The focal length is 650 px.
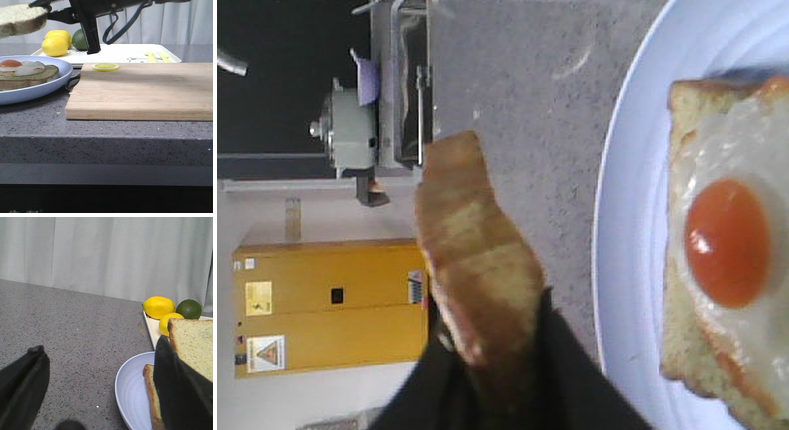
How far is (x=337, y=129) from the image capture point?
2030mm

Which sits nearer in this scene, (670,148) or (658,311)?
(670,148)

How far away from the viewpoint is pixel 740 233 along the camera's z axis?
198mm

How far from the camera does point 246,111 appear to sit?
2.027m

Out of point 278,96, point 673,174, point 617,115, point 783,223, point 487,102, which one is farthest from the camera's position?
point 278,96

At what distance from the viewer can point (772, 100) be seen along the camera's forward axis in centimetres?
19.4

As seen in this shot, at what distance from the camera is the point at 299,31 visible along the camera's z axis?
1.980 metres

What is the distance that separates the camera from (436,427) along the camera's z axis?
0.080 metres

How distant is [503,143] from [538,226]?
0.375 feet

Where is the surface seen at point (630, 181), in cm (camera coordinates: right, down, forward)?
(5.8, -1.5, 29.9)

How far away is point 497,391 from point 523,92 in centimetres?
43.6

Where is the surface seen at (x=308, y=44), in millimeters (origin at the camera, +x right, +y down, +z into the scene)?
(-605, -527, 2004)

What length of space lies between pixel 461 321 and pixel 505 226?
0.062 ft

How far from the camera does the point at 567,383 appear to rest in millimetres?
89

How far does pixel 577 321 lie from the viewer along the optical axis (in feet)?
1.371

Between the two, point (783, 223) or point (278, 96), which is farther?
point (278, 96)

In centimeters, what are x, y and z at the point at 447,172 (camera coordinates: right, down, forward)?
(-1.1, -0.8, 12.4)

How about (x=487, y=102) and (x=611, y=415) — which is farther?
(x=487, y=102)

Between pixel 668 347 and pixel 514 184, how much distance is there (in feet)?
0.957

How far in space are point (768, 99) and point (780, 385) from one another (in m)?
0.082

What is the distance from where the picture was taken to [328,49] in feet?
6.663

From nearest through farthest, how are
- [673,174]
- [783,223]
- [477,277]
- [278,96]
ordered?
[477,277]
[783,223]
[673,174]
[278,96]

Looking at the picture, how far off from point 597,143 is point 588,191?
3.1 cm
